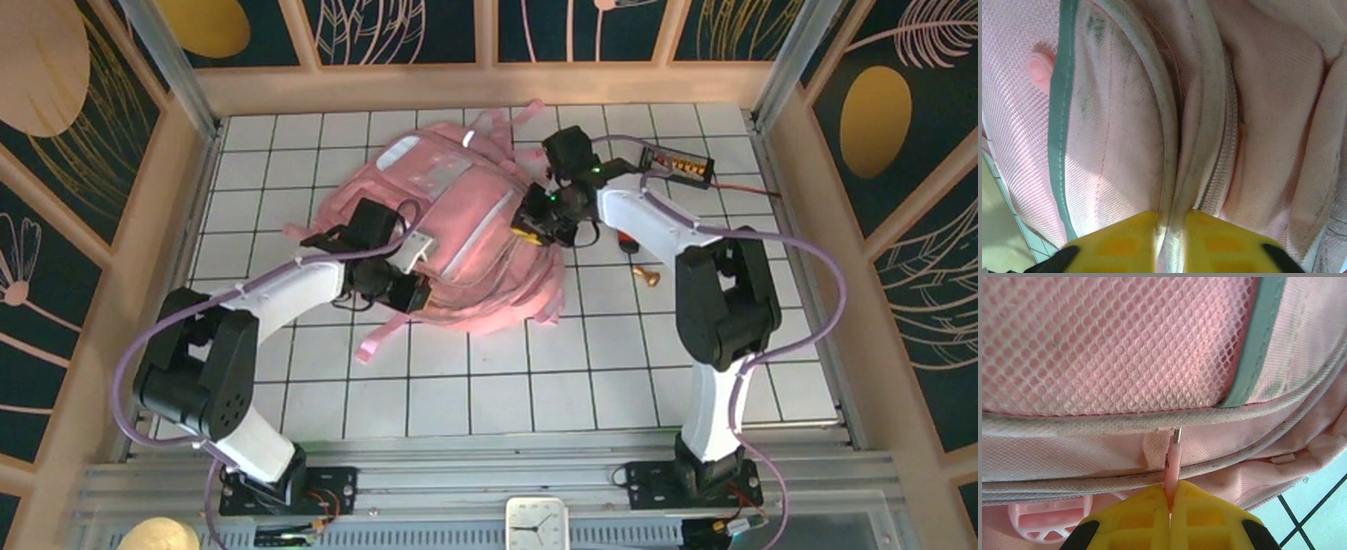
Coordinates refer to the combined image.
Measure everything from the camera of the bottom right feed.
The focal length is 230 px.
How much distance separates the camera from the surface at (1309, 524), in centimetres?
18.0 cm.
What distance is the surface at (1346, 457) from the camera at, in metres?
0.189 m.
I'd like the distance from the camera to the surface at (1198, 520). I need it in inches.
2.9 in.
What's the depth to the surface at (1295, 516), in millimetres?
176 mm.
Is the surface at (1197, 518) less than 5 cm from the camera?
Nope.
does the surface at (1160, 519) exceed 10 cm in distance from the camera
Nope.
